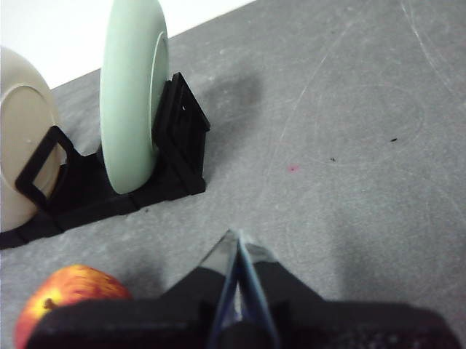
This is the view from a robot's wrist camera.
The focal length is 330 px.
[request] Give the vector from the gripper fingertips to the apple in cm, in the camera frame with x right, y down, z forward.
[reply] (-10.7, 4.7, 8.5)
